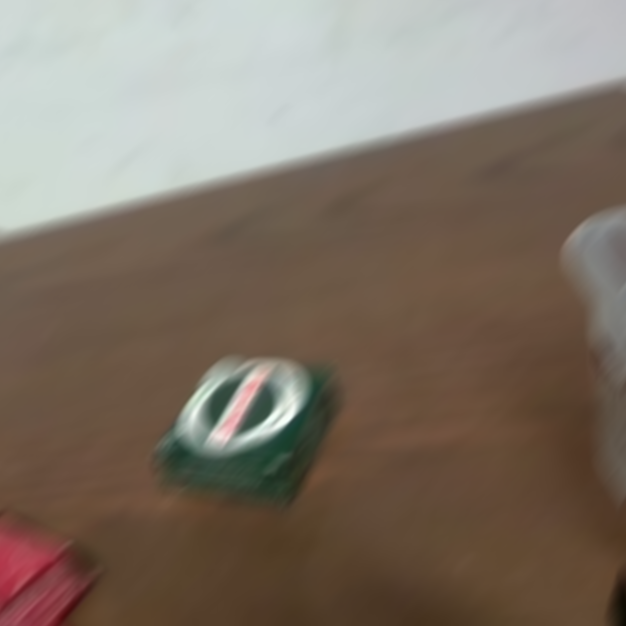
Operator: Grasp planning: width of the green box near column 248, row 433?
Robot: 6.6 centimetres.
